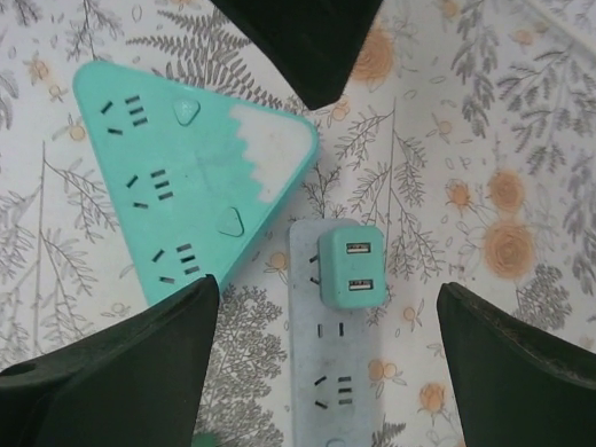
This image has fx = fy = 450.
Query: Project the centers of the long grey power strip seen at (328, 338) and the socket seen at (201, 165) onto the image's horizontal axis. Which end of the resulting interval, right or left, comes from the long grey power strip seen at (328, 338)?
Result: Right.
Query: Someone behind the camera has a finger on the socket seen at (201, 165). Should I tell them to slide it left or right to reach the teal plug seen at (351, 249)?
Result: Right.
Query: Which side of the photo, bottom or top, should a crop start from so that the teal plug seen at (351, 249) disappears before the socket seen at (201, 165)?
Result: Bottom.
